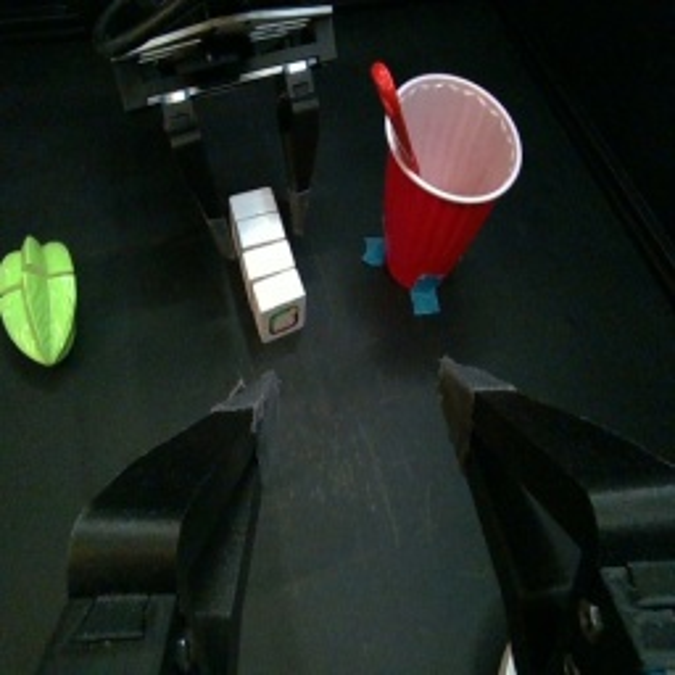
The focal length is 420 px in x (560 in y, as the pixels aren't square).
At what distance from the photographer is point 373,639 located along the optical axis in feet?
0.804

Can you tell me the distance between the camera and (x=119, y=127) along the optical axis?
15.30 inches

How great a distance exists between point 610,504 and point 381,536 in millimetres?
212

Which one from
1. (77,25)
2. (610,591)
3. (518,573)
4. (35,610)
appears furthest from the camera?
(77,25)

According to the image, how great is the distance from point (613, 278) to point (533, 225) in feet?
0.267

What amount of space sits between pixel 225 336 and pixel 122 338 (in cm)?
7.4

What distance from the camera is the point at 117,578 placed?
69 mm

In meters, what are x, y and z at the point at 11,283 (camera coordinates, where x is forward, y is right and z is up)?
(0.274, -0.219, 0.026)

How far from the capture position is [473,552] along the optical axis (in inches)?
10.73

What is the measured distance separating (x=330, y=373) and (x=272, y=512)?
8.7 centimetres

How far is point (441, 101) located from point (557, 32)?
0.922ft

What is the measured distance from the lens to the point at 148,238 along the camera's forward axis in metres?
0.341

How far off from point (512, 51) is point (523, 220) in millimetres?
224

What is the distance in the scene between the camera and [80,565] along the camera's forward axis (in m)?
0.069

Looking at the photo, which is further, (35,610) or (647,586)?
(35,610)

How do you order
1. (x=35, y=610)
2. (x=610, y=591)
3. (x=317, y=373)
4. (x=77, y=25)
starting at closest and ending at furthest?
(x=610, y=591) → (x=35, y=610) → (x=317, y=373) → (x=77, y=25)

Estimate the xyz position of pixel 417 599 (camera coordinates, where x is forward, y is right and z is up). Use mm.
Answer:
(257, 49, -123)

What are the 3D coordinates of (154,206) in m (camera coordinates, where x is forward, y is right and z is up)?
(0.355, -0.160, 0.083)

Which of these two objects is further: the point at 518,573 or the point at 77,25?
the point at 77,25

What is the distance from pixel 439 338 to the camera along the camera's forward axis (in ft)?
1.104

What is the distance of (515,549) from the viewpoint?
0.106 metres

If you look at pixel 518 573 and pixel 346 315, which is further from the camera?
pixel 346 315

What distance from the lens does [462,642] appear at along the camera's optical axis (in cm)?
25.0
